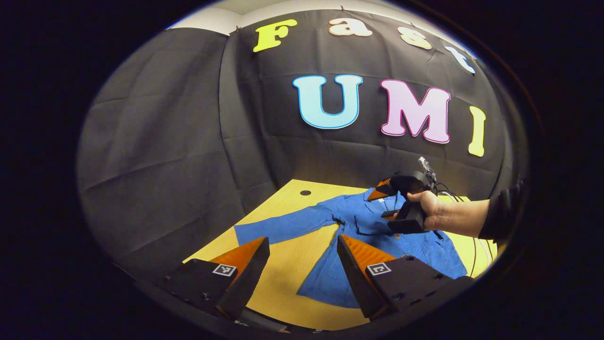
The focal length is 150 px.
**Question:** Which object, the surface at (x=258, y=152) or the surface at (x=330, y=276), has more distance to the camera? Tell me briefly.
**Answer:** The surface at (x=258, y=152) is the farther one.

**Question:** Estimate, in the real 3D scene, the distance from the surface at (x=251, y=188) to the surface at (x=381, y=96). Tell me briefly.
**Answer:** It comes to 36.1 inches.

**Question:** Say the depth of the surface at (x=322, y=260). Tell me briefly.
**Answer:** Its depth is about 13.0 inches.

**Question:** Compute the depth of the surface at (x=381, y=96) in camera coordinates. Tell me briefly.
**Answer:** Somewhere near 19.4 inches.

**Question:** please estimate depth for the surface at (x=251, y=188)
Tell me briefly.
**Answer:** Depth: 36.3 inches.

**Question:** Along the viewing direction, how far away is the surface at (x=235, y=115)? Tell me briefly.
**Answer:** Looks like 29.9 inches.

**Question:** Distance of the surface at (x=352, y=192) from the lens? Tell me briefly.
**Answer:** The surface at (x=352, y=192) sits about 26.7 inches away.

